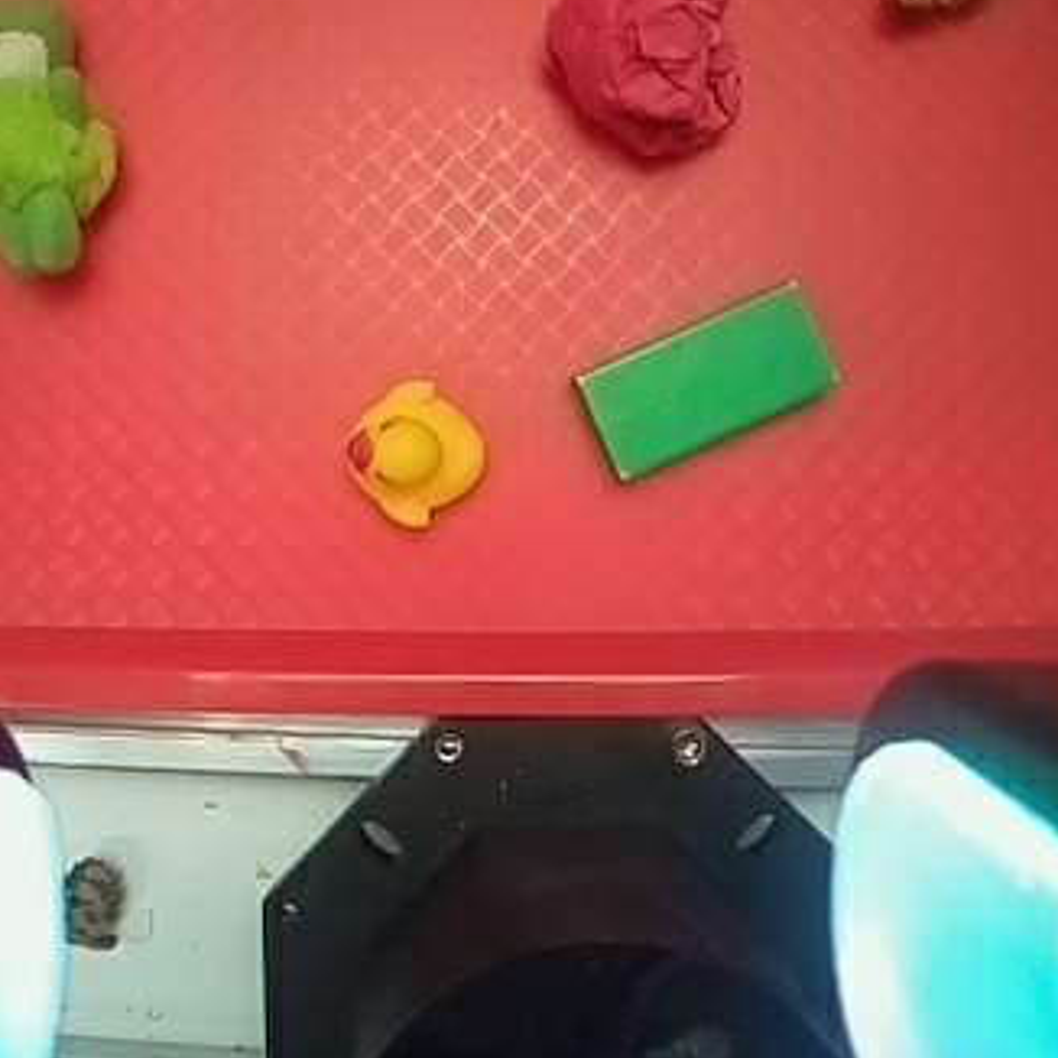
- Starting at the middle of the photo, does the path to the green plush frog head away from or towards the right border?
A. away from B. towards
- A.
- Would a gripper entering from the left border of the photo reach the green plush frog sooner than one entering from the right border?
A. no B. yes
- B.
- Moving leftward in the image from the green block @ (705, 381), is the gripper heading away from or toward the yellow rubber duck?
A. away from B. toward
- B.
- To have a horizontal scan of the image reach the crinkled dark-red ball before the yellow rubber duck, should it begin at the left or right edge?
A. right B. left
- A.
